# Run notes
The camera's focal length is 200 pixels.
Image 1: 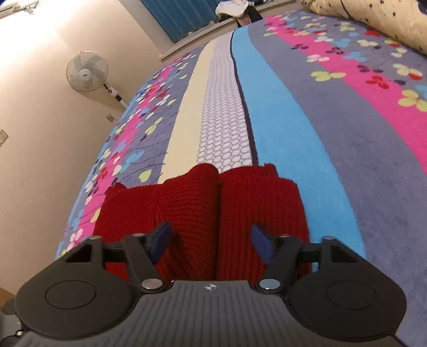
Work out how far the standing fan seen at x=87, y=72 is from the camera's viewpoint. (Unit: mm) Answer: 1404 mm.
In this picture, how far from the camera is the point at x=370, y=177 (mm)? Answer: 178 mm.
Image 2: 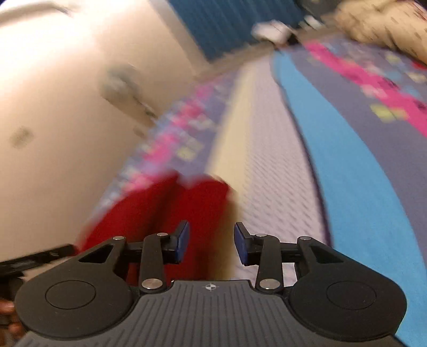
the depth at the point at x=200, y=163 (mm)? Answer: 478 mm.
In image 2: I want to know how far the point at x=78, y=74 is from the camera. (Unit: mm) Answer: 1408 mm.
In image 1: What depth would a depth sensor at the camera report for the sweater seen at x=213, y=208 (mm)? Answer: 163 mm.
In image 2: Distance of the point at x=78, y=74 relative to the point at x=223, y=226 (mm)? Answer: 2026 mm.
